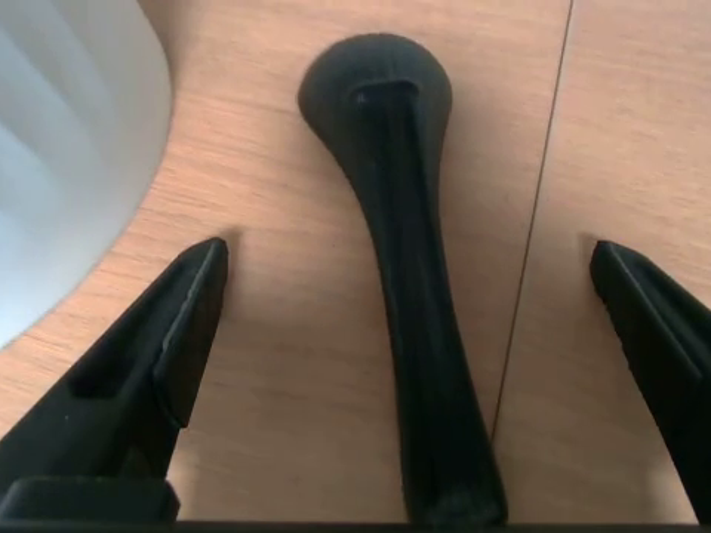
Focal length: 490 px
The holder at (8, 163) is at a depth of 0.10 m.
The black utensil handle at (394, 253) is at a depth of 0.12 m.
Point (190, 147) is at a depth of 0.15 m.
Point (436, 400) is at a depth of 0.11 m.
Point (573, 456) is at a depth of 0.11 m.
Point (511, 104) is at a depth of 0.15 m.
